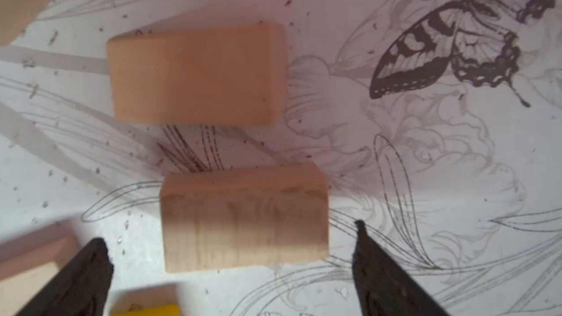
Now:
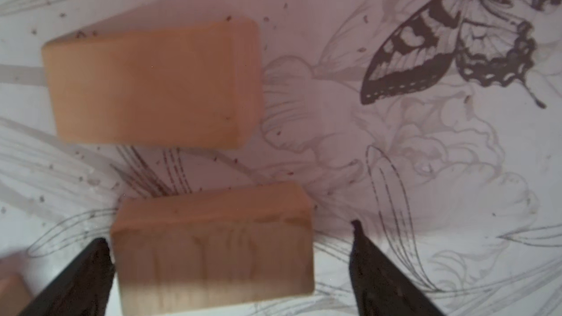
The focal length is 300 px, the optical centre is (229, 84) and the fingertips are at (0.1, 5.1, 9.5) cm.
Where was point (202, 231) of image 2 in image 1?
[236, 199]
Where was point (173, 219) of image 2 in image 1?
[212, 187]
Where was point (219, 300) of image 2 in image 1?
[248, 260]
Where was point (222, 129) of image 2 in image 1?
[259, 109]
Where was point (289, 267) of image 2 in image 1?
[307, 234]
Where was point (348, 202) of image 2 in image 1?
[357, 183]
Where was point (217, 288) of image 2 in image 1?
[246, 249]
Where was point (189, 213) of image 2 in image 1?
[224, 183]
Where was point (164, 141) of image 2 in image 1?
[206, 119]
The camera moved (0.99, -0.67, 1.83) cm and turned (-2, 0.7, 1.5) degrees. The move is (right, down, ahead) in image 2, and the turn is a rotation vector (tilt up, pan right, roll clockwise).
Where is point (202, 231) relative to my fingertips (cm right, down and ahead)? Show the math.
Same point in image 1: (236, 199)
Lens distortion: small
Corrected for the turn = (236, 199) rotated by (2, -0.7, -1.5) degrees = (235, 187)
Parallax in y = 187 - 231 = -44 px
Pixels from centre = 187 - 84 = 103 px
Depth = (focal length × move down - pixels from centre × move ahead) / parallax = (300 × (-0.67) - 103 × 1.83) / (-44) = (-201 - 188.49) / (-44) = -389.49 / (-44) = 8.9 cm
Right of the camera ≈ -0.8 cm
Down from the camera ≈ 4.0 cm
From the fingertips = (right, down, depth) - fingertips = (-0.8, 4.0, 8.9) - (0.1, 5.1, 9.5) = (-0.9, -1.1, -0.6) cm
Would closing now pinch that exact spot? maybe
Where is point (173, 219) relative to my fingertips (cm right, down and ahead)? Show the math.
Same point in image 1: (212, 187)
Lens distortion: small
Corrected for the turn = (212, 187) rotated by (2, -0.7, -1.5) degrees = (211, 176)
Parallax in y = 176 - 219 = -43 px
Pixels from centre = 176 - 84 = 92 px
Depth = (focal length × move down - pixels from centre × move ahead) / parallax = (300 × (-0.67) - 92 × 1.83) / (-43) = (-201 - 168.36) / (-43) = -369.36 / (-43) = 8.6 cm
Right of the camera ≈ -1.6 cm
Down from the camera ≈ 3.6 cm
From the fingertips = (right, down, depth) - fingertips = (-1.6, 3.6, 8.6) - (0.1, 5.1, 9.5) = (-1.7, -1.5, -0.9) cm
Would closing now pinch that exact spot? maybe
